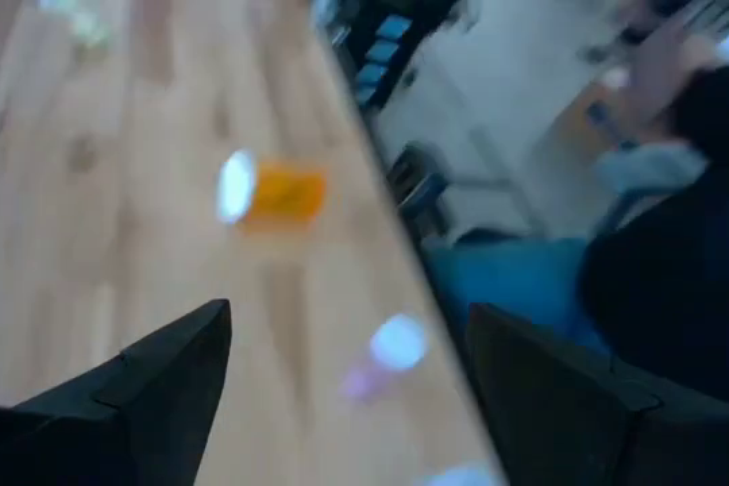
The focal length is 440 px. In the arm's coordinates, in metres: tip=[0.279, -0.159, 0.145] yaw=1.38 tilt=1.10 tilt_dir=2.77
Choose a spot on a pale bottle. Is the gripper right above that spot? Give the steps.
Pale bottle: at (386, 354)
Going straight down, the gripper lands at: (233, 477)
Offset right in the picture ~ 0.063 m
Offset up in the picture ~ 0.052 m
Picture right, in the arm's axes = (cos(yaw), sin(yaw)) = (cos(1.38), sin(1.38)) = (0.190, 0.982)
Picture up, in the arm's axes = (-sin(yaw), cos(yaw)) = (-0.982, 0.190)
Move = offset right * picture right + offset up * picture up = 0.063 * (0.190, 0.982) + 0.052 * (-0.982, 0.190) = (-0.039, 0.072) m
Goal = tip + move = (0.279, -0.159) + (-0.039, 0.072) = (0.240, -0.087) m
Length of the move = sqrt((-0.039)**2 + 0.072**2) = 0.082 m
Lined up (within 0.02 m)? 0.082 >= 0.02, so no
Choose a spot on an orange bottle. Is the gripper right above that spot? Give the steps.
Orange bottle: at (273, 192)
Going straight down, the gripper lands at: (233, 477)
Offset right in the picture ~ -0.001 m
Offset up in the picture ~ 0.180 m
Picture right, in the arm's axes = (cos(yaw), sin(yaw)) = (cos(1.38), sin(1.38)) = (0.190, 0.982)
Picture up, in the arm's axes = (-sin(yaw), cos(yaw)) = (-0.982, 0.190)
Move = offset right * picture right + offset up * picture up = -0.001 * (0.190, 0.982) + 0.180 * (-0.982, 0.190) = (-0.177, 0.033) m
Goal = tip + move = (0.279, -0.159) + (-0.177, 0.033) = (0.102, -0.126) m
Length of the move = sqrt((-0.177)**2 + 0.033**2) = 0.180 m
Lined up (within 0.02 m)? 0.180 >= 0.02, so no
